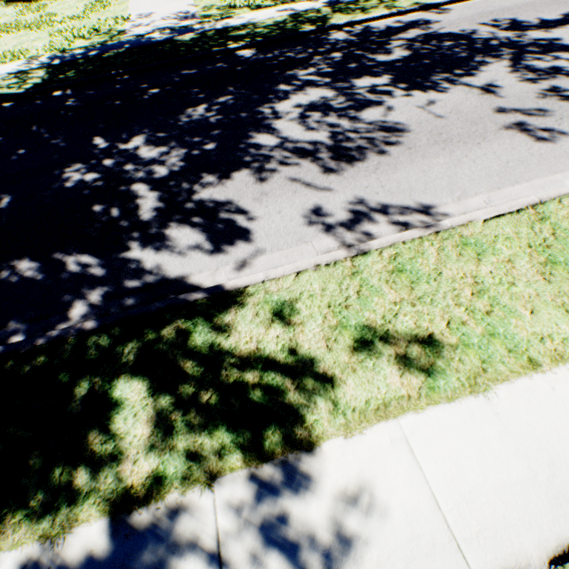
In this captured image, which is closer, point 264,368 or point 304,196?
point 264,368

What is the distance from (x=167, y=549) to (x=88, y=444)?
1227 mm

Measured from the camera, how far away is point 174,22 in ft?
37.4

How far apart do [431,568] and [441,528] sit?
263mm

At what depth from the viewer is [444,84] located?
21.0ft

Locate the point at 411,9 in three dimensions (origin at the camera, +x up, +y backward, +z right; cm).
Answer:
(897, -927, 413)

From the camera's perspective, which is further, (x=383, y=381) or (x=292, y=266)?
(x=292, y=266)

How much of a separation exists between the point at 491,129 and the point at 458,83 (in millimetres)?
1963

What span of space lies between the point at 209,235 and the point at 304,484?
3.44 meters

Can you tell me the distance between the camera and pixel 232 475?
253 centimetres

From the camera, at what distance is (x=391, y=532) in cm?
221

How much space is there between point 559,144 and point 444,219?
2.84 metres

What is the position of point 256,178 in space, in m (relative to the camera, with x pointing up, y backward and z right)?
(1.91, -5.10, -0.50)

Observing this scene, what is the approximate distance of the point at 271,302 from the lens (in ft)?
11.4

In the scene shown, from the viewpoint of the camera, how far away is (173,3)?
1330 cm

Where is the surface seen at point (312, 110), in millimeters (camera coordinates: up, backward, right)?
(3840, -6285, 619)

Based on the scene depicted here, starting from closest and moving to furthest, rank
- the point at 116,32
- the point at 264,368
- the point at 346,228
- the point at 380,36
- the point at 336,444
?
the point at 336,444
the point at 264,368
the point at 346,228
the point at 380,36
the point at 116,32

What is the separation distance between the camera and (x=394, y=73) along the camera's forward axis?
6.94 metres

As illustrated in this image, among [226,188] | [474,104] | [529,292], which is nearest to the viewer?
[529,292]

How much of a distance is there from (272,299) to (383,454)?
1948 millimetres

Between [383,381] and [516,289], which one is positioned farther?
[516,289]

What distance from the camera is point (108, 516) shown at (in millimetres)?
2445

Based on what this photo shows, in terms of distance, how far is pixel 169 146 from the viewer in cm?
601
